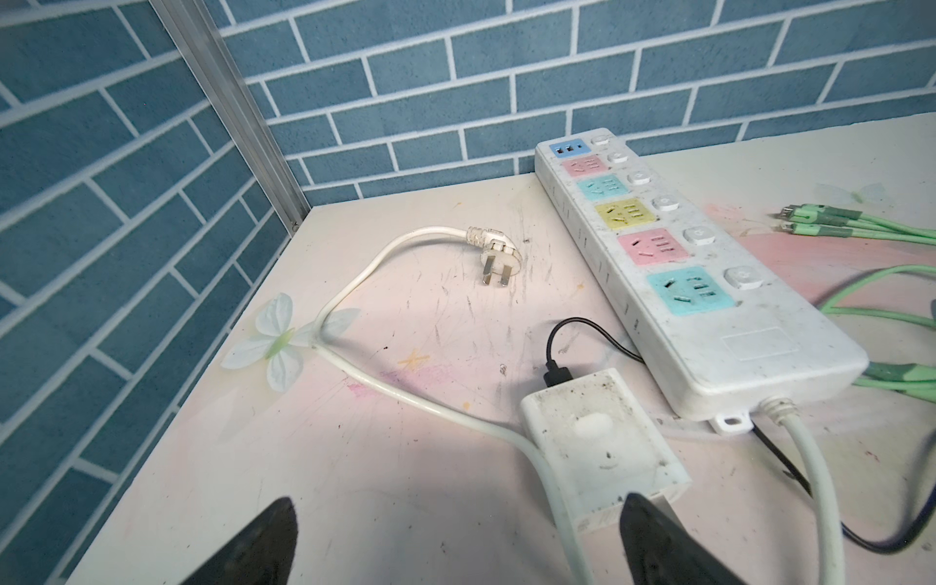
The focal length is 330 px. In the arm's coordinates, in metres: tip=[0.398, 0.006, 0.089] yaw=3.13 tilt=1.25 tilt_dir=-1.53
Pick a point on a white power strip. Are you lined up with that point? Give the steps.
White power strip: at (736, 344)
Going straight down, the gripper lands at: (481, 570)
Offset right in the image ≈ 0.141 m
Offset up in the image ≈ 0.079 m
Image right, in the arm's axes = (cos(yaw), sin(yaw)) = (cos(3.13), sin(3.13)) = (-1.000, 0.012)
Image up, in the arm's axes = (-sin(yaw), cos(yaw)) = (-0.012, -1.000)
Move = offset right * image right + offset up * image up = 0.141 * (-1.000, 0.012) + 0.079 * (-0.012, -1.000) = (-0.142, -0.077) m
New position = tip + move = (0.398, 0.006) + (-0.142, -0.077) = (0.256, -0.071) m
Length of the move = sqrt((-0.142)^2 + (-0.077)^2) = 0.162 m
Lined up (within 0.02 m)? 0.162 >= 0.02, so no
